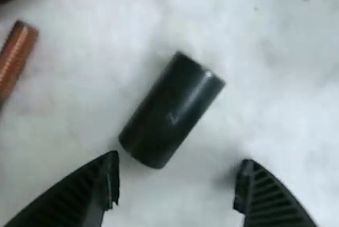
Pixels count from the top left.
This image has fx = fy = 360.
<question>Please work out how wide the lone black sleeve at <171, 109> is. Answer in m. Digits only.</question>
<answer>0.019</answer>
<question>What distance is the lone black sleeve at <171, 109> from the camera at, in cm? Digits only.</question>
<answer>11.7</answer>
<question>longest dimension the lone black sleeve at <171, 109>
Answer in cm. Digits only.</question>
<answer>3.8</answer>
